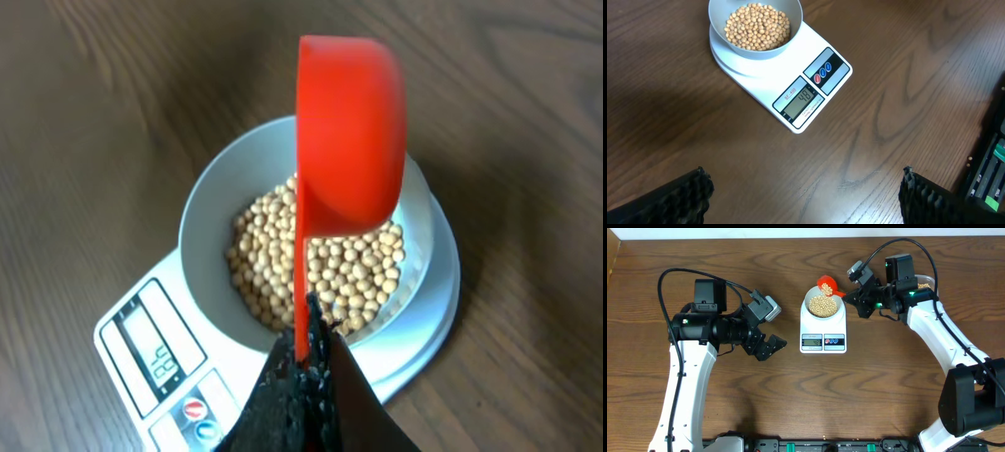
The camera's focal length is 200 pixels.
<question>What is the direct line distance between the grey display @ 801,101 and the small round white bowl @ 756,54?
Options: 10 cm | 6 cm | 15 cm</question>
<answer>10 cm</answer>
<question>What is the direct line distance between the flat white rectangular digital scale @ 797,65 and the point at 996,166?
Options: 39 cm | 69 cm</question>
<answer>39 cm</answer>
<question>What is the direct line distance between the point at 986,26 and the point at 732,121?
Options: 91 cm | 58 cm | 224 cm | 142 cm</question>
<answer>58 cm</answer>
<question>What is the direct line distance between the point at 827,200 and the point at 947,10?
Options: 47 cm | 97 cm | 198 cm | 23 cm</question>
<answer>47 cm</answer>
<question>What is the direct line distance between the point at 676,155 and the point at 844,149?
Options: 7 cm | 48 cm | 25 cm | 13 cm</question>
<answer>25 cm</answer>
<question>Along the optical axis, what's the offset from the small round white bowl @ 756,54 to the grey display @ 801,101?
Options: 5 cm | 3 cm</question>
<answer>5 cm</answer>
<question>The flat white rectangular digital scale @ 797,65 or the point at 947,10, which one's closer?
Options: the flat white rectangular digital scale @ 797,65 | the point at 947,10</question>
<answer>the flat white rectangular digital scale @ 797,65</answer>
